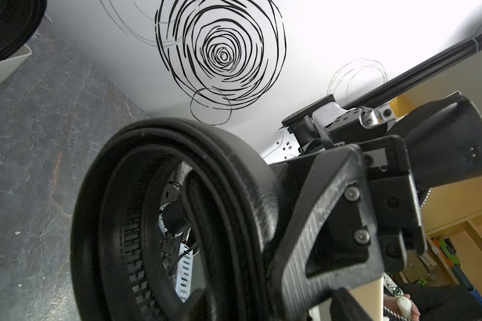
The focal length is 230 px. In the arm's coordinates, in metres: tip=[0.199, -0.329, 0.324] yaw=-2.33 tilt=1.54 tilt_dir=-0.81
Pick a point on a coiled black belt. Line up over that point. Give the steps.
Coiled black belt: at (12, 29)
Where the gripper would land: below the picture
Offset right in the picture ≈ -0.233 m
Offset up in the picture ≈ 0.260 m
Picture right, in the arm's axes = (cos(yaw), sin(yaw)) = (cos(-2.33), sin(-2.33)) = (-0.688, -0.725)
Picture up, in the arm's axes = (-sin(yaw), cos(yaw)) = (0.725, -0.688)
Move = offset right × picture right + offset up × picture up = -0.233 × (-0.688, -0.725) + 0.260 × (0.725, -0.688) = (0.349, -0.010) m
New position = tip + move = (0.199, -0.329) + (0.349, -0.010) = (0.548, -0.339) m
Distance to move = √(0.349² + (-0.010)²) = 0.349 m
Lined up before the move (within 0.02 m)? 0.349 ≥ 0.02, so no
